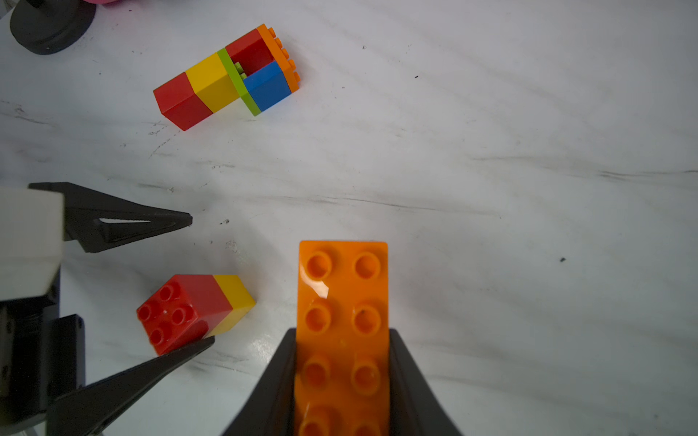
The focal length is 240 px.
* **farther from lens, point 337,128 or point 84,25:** Point 84,25
